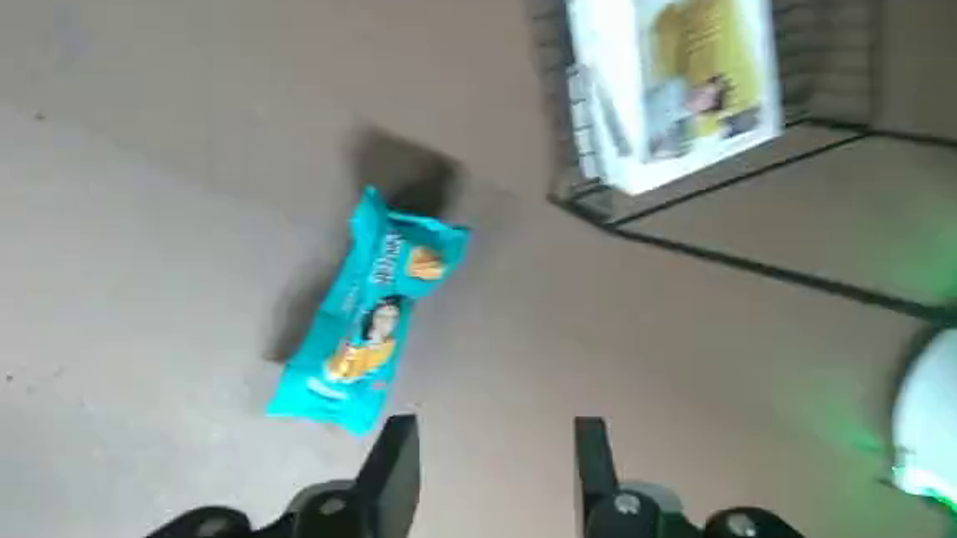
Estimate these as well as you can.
Along the approach direction, how far is the packet at x=368, y=315 past the fingertips?
Options: 133 mm | 285 mm
133 mm

Where does the packet at x=368, y=315 sit laterally compared with the fingertips?
Options: left: 66 mm | right: 66 mm
left: 66 mm

